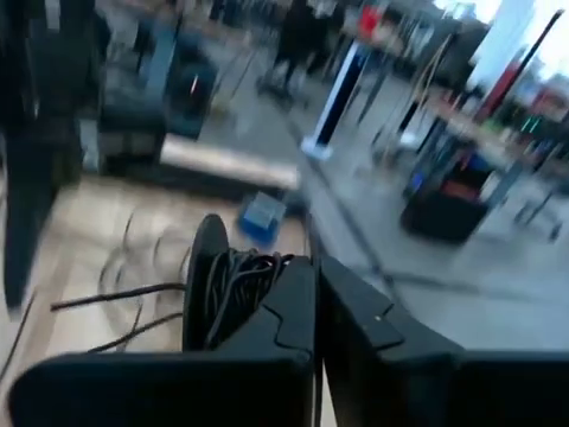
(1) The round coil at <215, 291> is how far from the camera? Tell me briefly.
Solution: From where the picture was taken, the round coil at <215, 291> is about 0.4 feet away.
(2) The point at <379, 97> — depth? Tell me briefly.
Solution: The camera sees the point at <379, 97> at a depth of 15.2 feet.
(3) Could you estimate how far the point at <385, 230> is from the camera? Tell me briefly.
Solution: Measured from the camera, the point at <385, 230> is 8.6 feet away.
